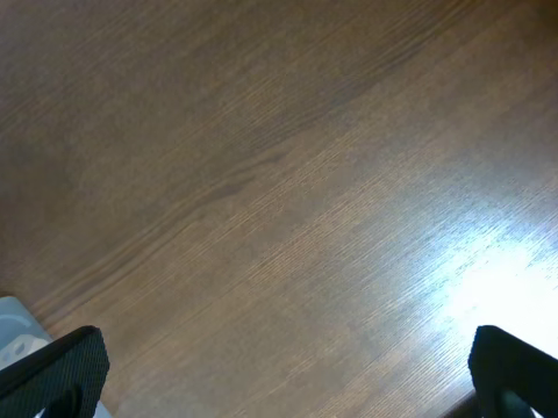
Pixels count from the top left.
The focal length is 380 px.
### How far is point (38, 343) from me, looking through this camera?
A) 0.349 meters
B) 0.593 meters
A

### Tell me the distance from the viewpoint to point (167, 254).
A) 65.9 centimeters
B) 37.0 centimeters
B

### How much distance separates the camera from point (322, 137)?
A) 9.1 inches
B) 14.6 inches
B

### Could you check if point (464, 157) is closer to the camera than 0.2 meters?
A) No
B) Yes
A

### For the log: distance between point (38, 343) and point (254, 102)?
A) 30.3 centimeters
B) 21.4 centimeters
A

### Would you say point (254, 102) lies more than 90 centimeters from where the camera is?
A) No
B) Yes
A

